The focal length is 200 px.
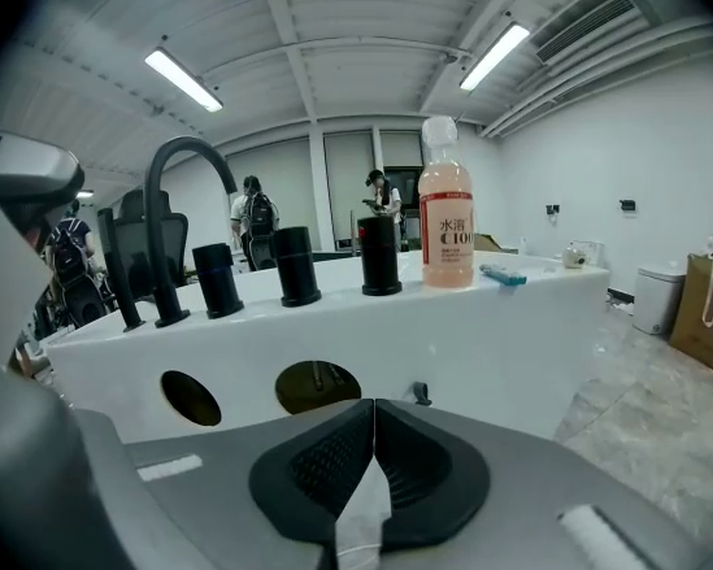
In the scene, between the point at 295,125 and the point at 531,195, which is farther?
the point at 295,125

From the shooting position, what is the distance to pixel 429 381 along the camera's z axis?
0.694ft

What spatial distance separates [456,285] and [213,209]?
3.86m

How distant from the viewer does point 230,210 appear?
9.495 feet

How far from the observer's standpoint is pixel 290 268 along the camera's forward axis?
0.20 meters

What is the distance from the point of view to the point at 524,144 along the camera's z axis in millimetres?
2022

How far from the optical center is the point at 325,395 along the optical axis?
0.22 m

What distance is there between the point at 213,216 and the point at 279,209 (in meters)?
1.17

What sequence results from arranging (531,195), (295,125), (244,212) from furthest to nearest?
(295,125) → (531,195) → (244,212)

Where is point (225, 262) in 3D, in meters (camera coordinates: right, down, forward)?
(-0.155, -0.027, 0.212)

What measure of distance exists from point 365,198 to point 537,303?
3194 mm

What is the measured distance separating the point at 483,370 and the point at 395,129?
3.66 metres

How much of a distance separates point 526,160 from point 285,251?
3.73 metres

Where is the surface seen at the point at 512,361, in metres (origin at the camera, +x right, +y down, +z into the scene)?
(0.216, 0.106, 0.211)

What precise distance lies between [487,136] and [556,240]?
6.988 feet

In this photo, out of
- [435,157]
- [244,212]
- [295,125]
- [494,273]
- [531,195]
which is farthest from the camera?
[295,125]

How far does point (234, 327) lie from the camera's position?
19.3 cm

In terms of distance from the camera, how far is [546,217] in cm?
195.9

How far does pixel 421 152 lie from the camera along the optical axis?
2824 millimetres

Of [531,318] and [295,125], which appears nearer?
[531,318]

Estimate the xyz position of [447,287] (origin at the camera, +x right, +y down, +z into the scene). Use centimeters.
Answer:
(10.0, 0.2, 20.1)

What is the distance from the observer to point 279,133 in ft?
8.60

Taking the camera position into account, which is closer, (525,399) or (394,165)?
(525,399)
